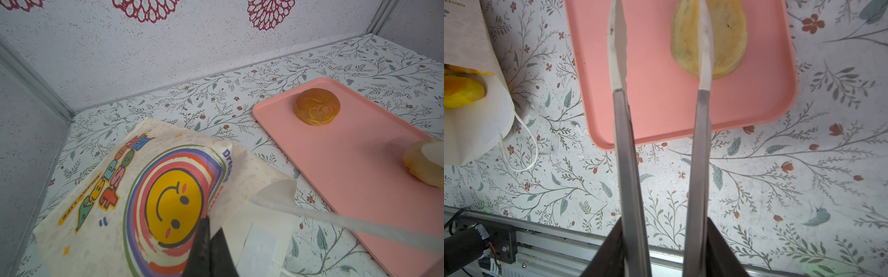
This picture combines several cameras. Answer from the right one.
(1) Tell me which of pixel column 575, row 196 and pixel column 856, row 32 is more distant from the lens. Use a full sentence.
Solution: As for pixel column 575, row 196 and pixel column 856, row 32, the farther away is pixel column 575, row 196.
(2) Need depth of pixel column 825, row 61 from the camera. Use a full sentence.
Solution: Along the camera's viewing axis, pixel column 825, row 61 is 168 millimetres out.
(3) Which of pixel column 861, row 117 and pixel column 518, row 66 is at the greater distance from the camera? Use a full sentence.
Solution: For pixel column 861, row 117 versus pixel column 518, row 66, the deeper object is pixel column 518, row 66.
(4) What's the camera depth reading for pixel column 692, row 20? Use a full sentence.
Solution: Pixel column 692, row 20 appears at a camera distance of 149 millimetres.
